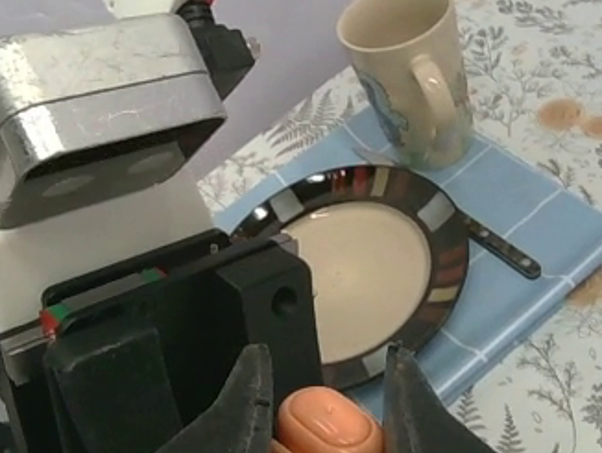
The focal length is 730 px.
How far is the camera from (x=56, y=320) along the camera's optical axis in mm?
157

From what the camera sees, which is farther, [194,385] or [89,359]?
[194,385]

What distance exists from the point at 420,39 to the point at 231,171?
279mm

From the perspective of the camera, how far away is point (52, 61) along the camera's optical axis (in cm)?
13.1

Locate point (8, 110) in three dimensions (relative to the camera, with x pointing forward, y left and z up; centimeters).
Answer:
(12.7, 4.9, 1.9)

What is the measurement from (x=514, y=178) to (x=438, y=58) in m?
0.122

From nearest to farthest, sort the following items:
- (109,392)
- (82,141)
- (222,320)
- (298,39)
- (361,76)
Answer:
(82,141) → (109,392) → (222,320) → (361,76) → (298,39)

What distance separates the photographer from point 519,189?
0.587 metres

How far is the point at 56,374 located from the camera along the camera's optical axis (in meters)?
0.146

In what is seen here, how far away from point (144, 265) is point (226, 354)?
0.096 ft

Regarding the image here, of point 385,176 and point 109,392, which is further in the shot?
point 385,176

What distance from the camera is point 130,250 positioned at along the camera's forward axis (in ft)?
0.581

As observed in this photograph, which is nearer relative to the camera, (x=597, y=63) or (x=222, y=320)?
(x=222, y=320)

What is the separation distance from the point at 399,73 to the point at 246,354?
44.2 cm

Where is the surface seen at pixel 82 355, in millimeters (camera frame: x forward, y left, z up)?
(147, 44, -26)

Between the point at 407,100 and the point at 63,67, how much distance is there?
46.0 cm

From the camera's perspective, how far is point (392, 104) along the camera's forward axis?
1.912ft

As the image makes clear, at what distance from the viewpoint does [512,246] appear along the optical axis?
54.4 centimetres

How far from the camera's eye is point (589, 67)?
2.147 ft

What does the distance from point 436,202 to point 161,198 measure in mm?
425

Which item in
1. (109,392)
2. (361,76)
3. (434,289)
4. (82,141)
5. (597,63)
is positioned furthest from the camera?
(597,63)

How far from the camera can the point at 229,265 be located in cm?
17.9

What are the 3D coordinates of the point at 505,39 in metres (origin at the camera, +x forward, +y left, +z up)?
(0.725, -0.204, 0.185)
